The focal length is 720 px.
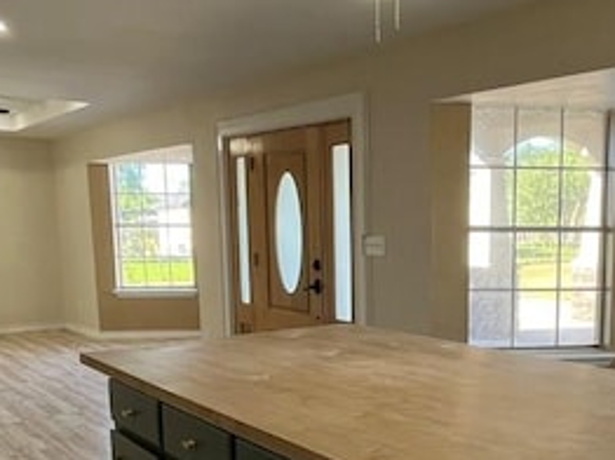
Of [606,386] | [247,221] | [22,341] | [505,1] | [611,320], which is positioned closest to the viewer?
[606,386]

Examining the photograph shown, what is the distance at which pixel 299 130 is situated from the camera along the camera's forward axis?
5074 mm

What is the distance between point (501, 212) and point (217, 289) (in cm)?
279

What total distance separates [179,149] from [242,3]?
3464 millimetres

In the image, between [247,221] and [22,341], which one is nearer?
[247,221]

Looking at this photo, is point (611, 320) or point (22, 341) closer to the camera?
point (611, 320)

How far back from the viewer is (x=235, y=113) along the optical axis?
5750 mm

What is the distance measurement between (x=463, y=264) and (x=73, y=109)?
450 centimetres

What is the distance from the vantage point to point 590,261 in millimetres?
4083

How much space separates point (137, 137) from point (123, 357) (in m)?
5.28

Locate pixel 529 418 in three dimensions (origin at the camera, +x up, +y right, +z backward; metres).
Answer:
(-0.40, 0.47, -1.45)

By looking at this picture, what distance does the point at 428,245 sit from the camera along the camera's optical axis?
3994mm

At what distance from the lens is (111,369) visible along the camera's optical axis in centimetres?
221

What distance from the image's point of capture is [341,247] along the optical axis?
4.80 metres

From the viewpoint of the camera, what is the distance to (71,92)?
6.21 meters

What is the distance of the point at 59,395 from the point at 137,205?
3.13 m

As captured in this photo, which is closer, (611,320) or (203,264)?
(611,320)

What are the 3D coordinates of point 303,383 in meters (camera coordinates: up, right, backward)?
(-0.41, 0.00, -1.92)

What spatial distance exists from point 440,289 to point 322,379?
6.96 feet

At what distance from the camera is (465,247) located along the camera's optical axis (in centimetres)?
405

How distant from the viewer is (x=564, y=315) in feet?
13.5

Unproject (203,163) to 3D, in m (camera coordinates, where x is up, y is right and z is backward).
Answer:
(0.50, -0.80, -6.27)

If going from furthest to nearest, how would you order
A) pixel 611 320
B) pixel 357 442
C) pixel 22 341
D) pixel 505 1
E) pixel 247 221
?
1. pixel 22 341
2. pixel 247 221
3. pixel 611 320
4. pixel 505 1
5. pixel 357 442
